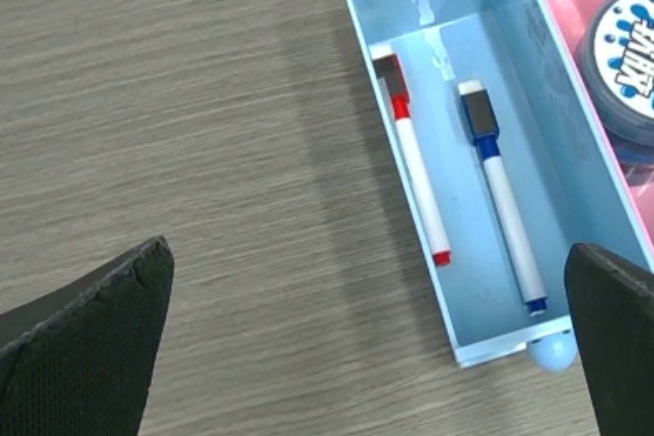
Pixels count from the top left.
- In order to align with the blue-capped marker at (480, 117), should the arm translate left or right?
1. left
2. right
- 2
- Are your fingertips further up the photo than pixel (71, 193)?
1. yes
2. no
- 2
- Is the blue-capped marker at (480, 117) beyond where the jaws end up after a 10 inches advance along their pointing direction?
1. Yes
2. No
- 2
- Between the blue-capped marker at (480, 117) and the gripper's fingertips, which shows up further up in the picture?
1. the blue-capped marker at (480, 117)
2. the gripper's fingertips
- 1
